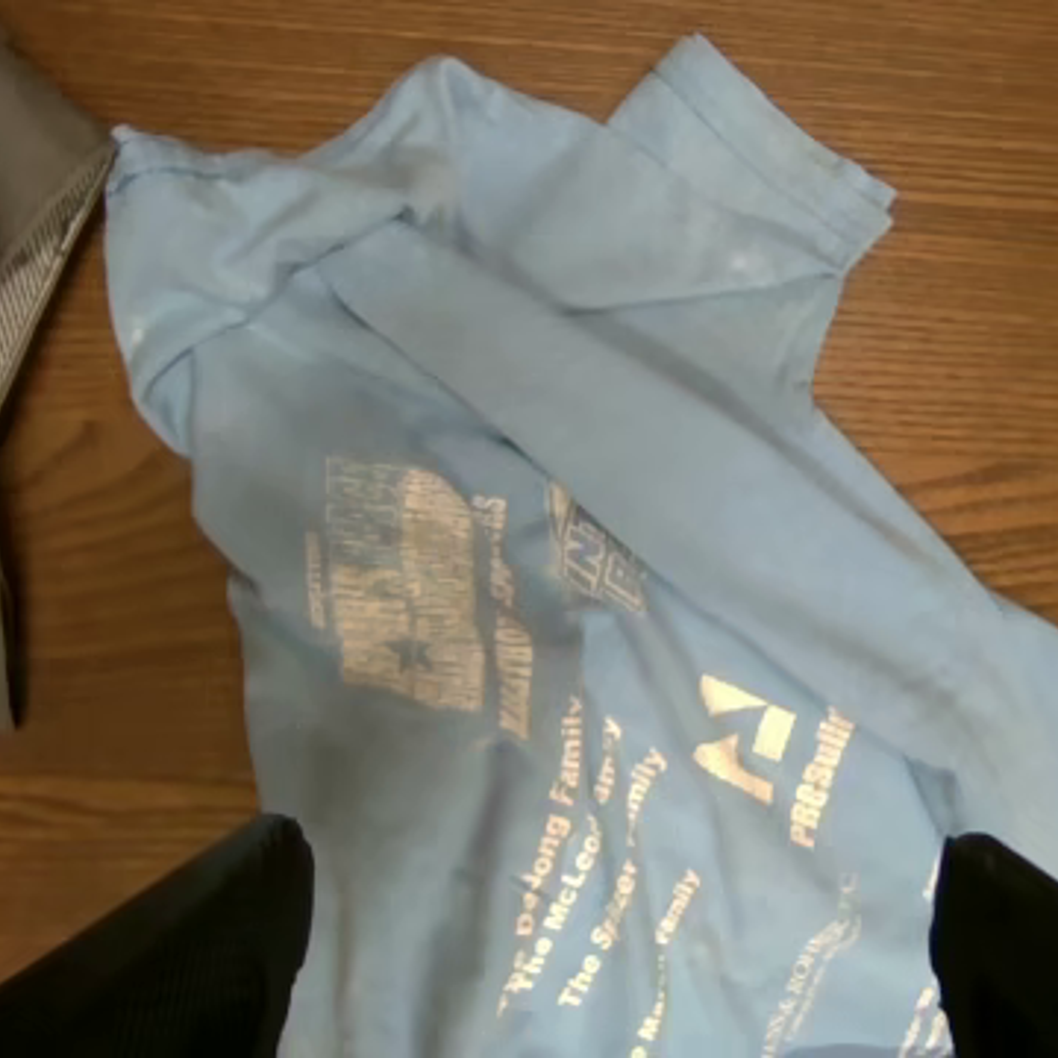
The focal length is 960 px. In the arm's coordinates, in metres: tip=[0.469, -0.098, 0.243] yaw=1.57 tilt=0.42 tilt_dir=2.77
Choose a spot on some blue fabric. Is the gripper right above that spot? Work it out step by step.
Blue fabric: at (648, 689)
Where the gripper would land: (511, 577)
Error right in the picture: about 0.050 m
Error up in the picture: about -0.042 m
Picture right, in the arm's axes = (cos(yaw), sin(yaw)) = (cos(1.57), sin(1.57)) = (0.001, 1.000)
Picture up, in the arm's axes = (-sin(yaw), cos(yaw)) = (-1.000, 0.001)
Move = error right * picture right + error up * picture up = 0.050 * (0.001, 1.000) + (-0.042) * (-1.000, 0.001) = (0.042, 0.050) m
Goal = tip + move = (0.469, -0.098) + (0.042, 0.050) = (0.511, -0.048) m
Distance to move = sqrt(0.042^2 + 0.050^2) = 0.065 m
Lined up (within 0.02 m)? 0.065 >= 0.02, so no
